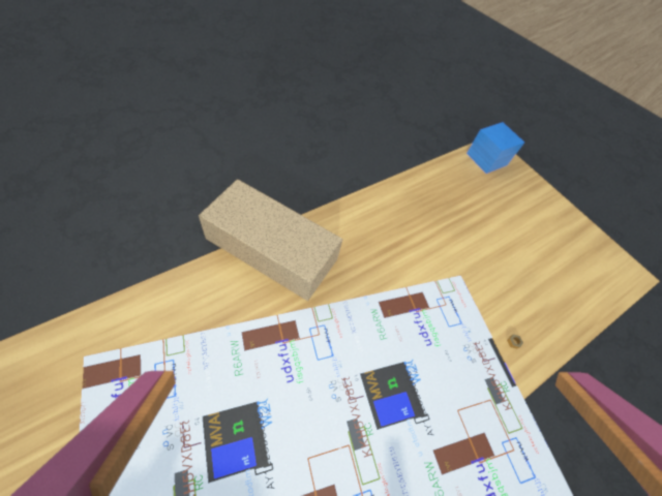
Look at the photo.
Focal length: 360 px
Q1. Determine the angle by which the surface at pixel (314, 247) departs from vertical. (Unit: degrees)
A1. 90°

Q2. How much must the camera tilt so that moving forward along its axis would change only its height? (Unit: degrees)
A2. 33°

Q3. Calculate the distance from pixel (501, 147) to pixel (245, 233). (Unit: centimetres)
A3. 27 cm

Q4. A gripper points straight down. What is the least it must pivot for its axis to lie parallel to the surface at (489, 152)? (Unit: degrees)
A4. 0°

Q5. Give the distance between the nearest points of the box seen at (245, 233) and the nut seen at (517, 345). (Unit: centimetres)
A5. 15 cm

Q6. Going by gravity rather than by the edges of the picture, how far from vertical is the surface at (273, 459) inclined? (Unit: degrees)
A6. 90°

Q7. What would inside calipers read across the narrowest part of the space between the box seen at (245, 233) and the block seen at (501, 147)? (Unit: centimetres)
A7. 20 cm

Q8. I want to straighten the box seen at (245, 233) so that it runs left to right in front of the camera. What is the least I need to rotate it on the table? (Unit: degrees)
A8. 31°

